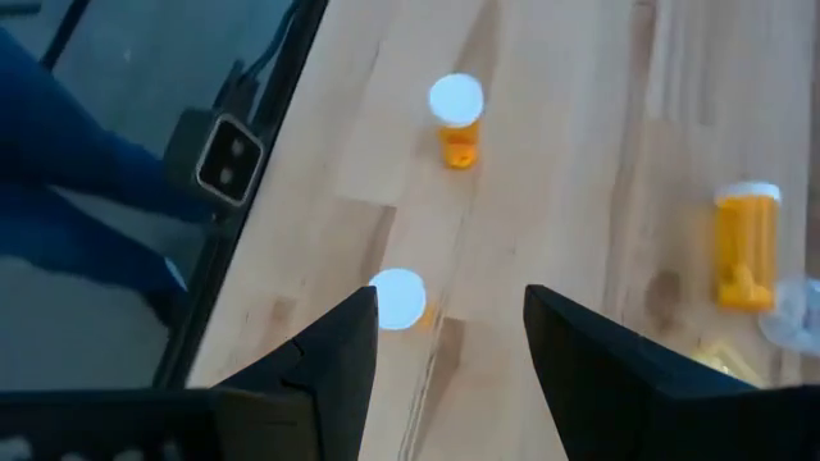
How far ahead of the fingertips is the yellow bottle near [747, 200], measured along the gripper's pointing direction, in millimeters? Number only.
104
lateral delta fingertips to the yellow bottle near [747, 200]
Report lengths in millimeters.
right by 155
